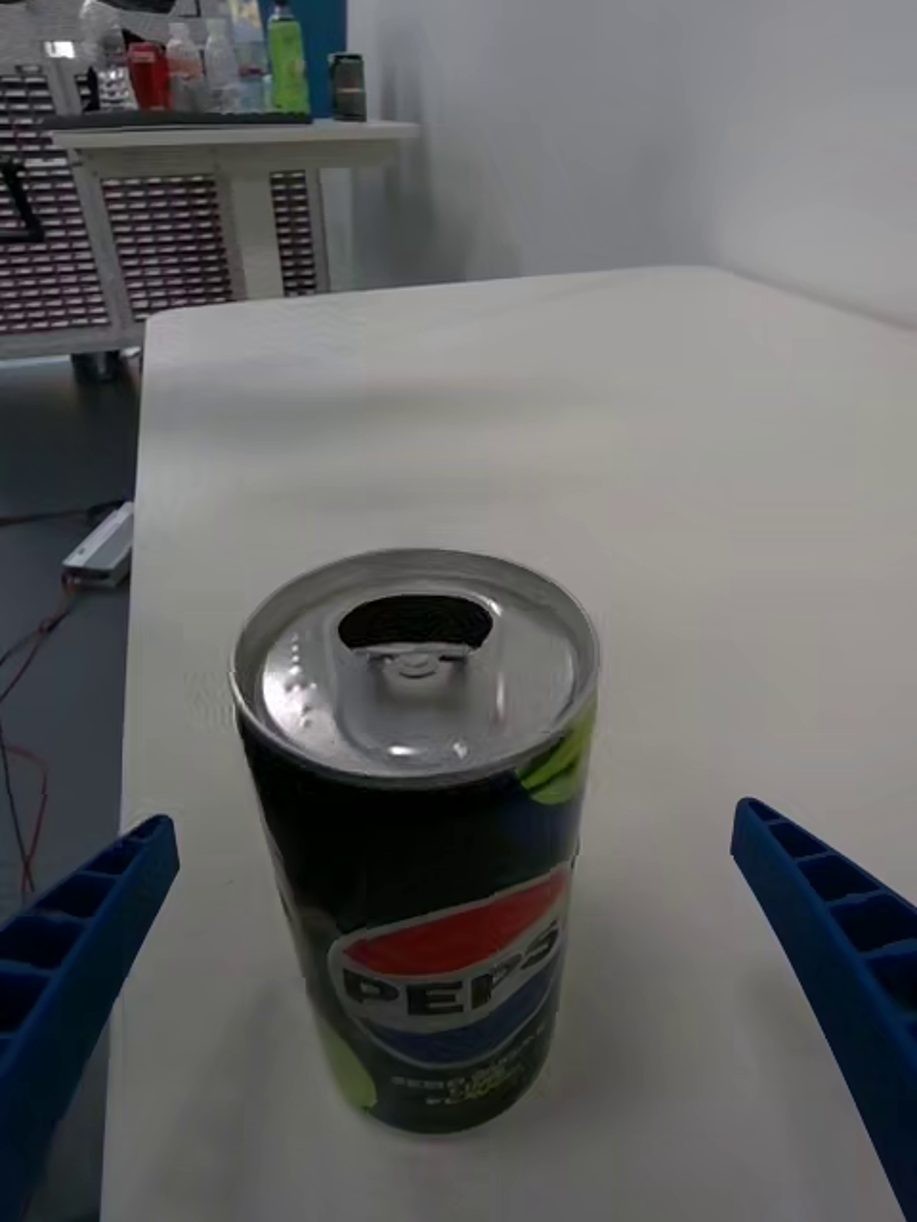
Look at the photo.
Could you tell me the width of the can? Write numbers in words.
five centimetres
How far is the can from me, looking through this camera? Write numbers in words.
nine centimetres
